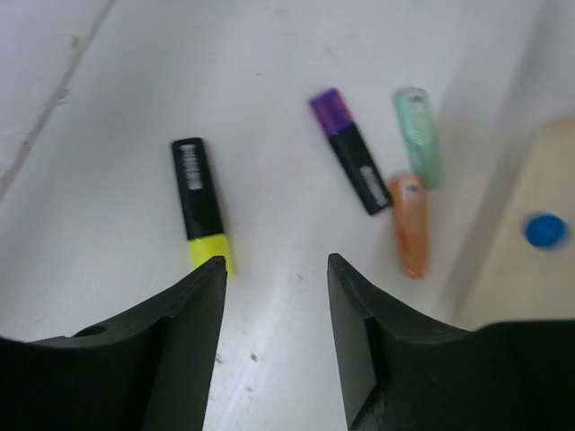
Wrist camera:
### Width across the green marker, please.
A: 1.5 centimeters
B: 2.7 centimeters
B

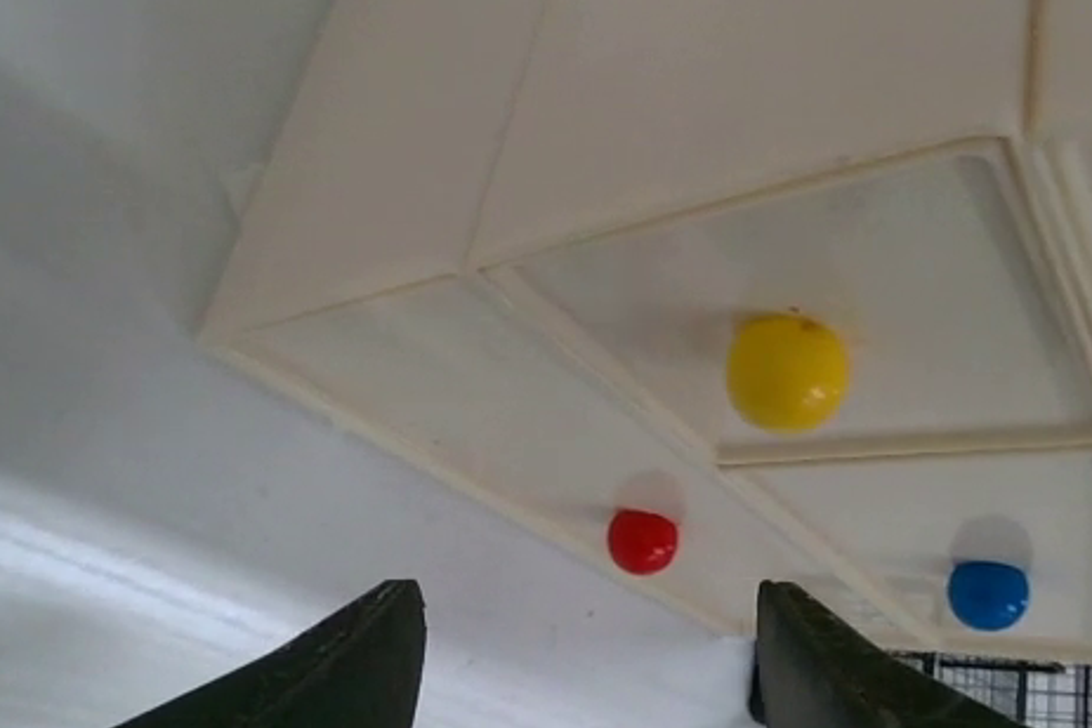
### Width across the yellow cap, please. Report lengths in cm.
1.8 centimeters

